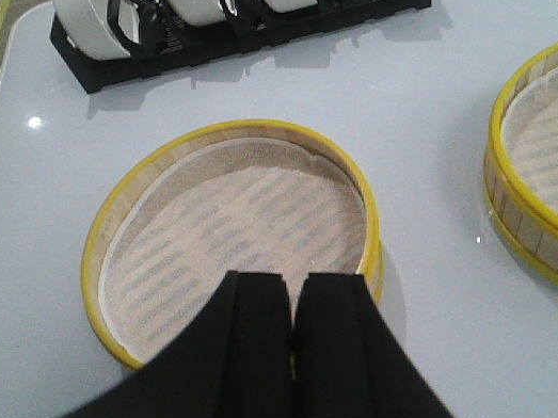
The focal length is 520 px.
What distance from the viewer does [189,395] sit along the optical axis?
7.4 centimetres

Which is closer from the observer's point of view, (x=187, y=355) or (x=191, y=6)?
(x=187, y=355)

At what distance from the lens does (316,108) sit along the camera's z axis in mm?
518

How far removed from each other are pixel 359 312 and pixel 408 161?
37.7 centimetres

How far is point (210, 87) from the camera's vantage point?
56.8cm

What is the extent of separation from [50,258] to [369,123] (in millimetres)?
320

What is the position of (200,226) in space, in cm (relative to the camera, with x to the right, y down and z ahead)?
(-6.7, 1.5, 44.5)

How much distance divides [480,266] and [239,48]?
351 millimetres

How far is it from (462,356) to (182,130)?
342 millimetres

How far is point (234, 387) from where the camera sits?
0.265 ft

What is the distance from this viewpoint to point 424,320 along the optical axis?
1.239 feet

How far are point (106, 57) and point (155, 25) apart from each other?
75mm

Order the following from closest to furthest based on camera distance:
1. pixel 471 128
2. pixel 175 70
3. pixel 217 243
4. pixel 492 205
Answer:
pixel 492 205, pixel 217 243, pixel 471 128, pixel 175 70

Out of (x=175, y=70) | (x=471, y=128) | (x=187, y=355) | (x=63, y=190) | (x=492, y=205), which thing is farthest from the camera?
(x=175, y=70)

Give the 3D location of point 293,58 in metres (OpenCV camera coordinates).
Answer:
(0.016, -0.165, 0.567)

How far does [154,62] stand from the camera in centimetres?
58.4

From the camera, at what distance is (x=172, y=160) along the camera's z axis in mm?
456

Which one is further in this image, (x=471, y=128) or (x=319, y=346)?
(x=471, y=128)

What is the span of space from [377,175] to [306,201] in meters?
0.075

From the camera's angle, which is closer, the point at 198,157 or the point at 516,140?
the point at 516,140

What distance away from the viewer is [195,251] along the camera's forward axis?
1.424ft

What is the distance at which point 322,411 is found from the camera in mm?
75

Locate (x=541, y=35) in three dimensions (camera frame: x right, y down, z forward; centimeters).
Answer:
(25.7, -17.0, 50.5)
